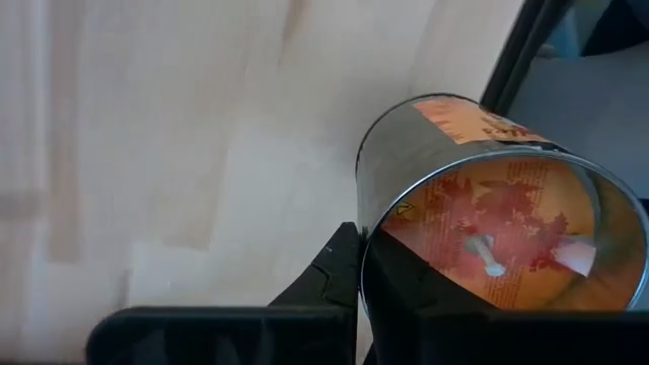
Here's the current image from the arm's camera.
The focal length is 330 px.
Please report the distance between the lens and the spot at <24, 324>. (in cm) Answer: 19.6 cm
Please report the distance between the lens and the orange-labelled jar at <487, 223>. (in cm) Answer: 11.4 cm
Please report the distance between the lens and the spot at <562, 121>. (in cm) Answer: 47.2 cm
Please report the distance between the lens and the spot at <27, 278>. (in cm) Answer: 18.5 cm
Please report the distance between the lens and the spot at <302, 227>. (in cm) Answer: 20.9 cm
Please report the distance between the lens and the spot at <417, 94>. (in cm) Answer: 19.0 cm
